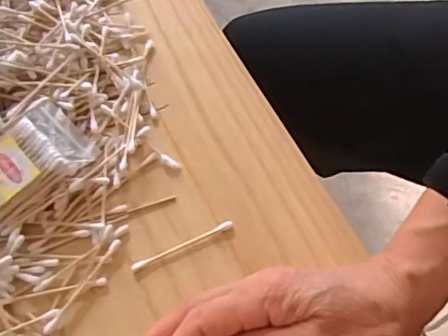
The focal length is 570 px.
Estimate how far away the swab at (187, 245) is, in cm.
37.7
